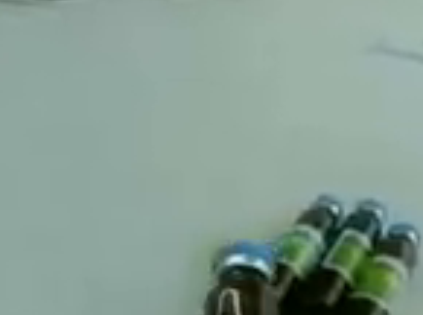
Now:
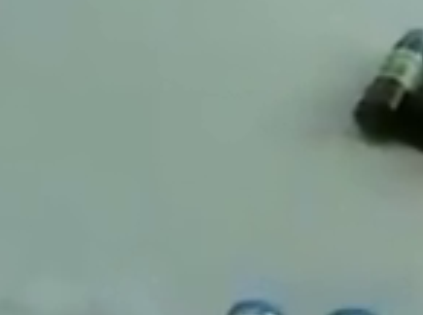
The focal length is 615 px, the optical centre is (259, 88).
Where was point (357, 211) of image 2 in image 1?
out of view
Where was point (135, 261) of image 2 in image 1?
out of view
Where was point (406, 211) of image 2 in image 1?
out of view
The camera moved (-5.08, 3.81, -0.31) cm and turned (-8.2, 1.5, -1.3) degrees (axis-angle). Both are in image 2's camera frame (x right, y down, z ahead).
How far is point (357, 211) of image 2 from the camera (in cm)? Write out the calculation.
Same point in image 1: out of view, so can't triangulate
Depth by eye: about 20.0 cm
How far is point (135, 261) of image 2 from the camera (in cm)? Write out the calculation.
Same point in image 1: out of view, so can't triangulate
Depth by eye: about 17.7 cm
